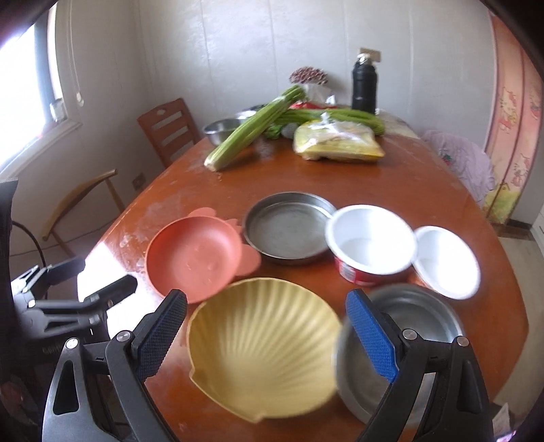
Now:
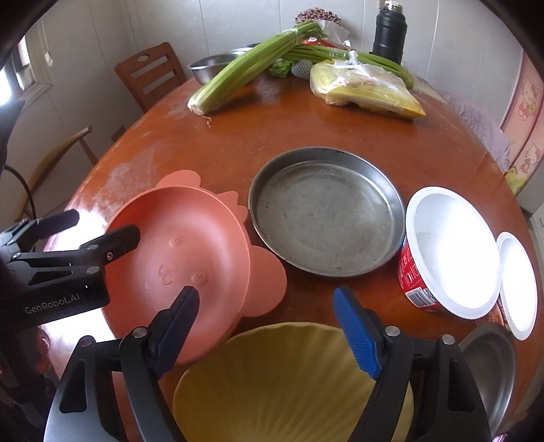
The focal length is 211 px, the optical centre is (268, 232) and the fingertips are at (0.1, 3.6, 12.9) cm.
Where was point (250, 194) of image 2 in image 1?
[244, 220]
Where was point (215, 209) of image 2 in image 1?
[223, 228]
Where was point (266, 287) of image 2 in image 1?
[249, 263]
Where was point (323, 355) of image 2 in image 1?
[281, 298]
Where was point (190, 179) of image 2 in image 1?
[208, 212]
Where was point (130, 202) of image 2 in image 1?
[167, 225]
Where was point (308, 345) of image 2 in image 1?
[271, 291]
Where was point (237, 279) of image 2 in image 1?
[234, 262]
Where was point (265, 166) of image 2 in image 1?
[254, 205]
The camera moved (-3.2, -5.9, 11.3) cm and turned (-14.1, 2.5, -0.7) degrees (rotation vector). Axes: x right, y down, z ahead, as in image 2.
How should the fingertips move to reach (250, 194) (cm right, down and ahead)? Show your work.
Same point in image 1: (244, 220)
Lens distortion: small
Without the rotation = (244, 220) rotated by (14.1, -2.5, 0.7) degrees = (234, 165)
Disparity in y = 165 - 194 = -29 px
Pixels from centre = 165 - 232 = -67 px
Depth = (focal length * move down - pixels from centre * move ahead) / disparity = (211 * (-5.9) - (-67) * 11.3) / (-29) = (-1244.9 - (-757.1)) / (-29) = -487.8 / (-29) = 16.8 cm
Right of the camera = (x - centre x) * depth / focal length = (250 - 268) * 16.8 / 211 = -1.4 cm
Down from the camera = (y - centre y) * depth / focal length = (194 - 232) * 16.8 / 211 = -3.0 cm
From the fingertips = (right, down, depth) - fingertips = (-1.4, -3.0, 16.8) - (0.1, 3.6, 12.9) = (-1.5, -6.6, 3.9) cm
Between the fingers? no
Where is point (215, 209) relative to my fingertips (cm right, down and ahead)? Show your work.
Same point in image 1: (223, 228)
Lens distortion: small
Without the rotation = (223, 228) rotated by (14.1, -2.5, 0.7) degrees = (212, 174)
Disparity in y = 174 - 209 = -35 px
Pixels from centre = 174 - 232 = -58 px
Depth = (focal length * move down - pixels from centre * move ahead) / disparity = (211 * (-5.9) - (-58) * 11.3) / (-35) = (-1244.9 - (-655.4)) / (-35) = -589.5 / (-35) = 16.8 cm
Right of the camera = (x - centre x) * depth / focal length = (215 - 268) * 16.8 / 211 = -4.2 cm
Down from the camera = (y - centre y) * depth / focal length = (209 - 232) * 16.8 / 211 = -1.8 cm
From the fingertips = (right, down, depth) - fingertips = (-4.2, -1.8, 16.8) - (0.1, 3.6, 12.9) = (-4.3, -5.4, 3.9) cm
Between the fingers? no
